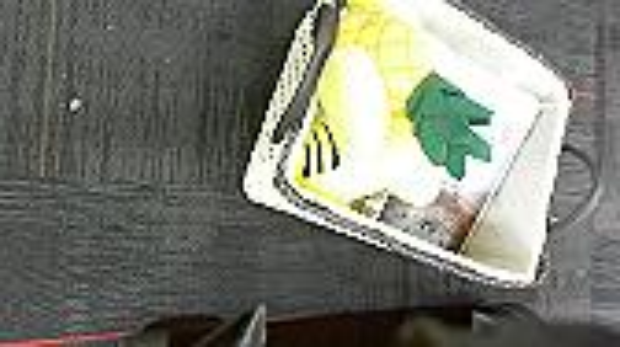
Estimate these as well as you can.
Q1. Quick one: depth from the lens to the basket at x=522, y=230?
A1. Estimated at 0.466 metres.

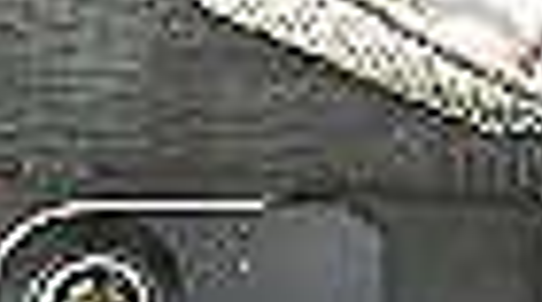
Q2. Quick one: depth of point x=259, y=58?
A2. Estimated at 0.712 metres.

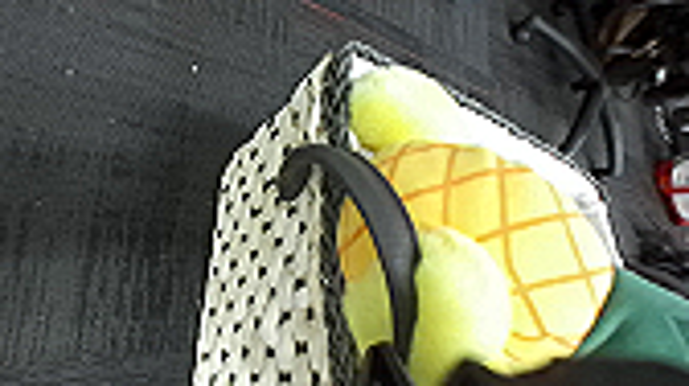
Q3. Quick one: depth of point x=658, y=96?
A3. Estimated at 1.102 metres.

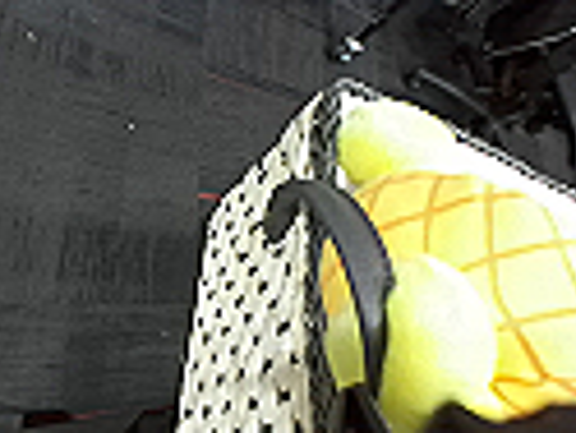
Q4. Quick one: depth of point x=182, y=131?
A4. Estimated at 0.988 metres.

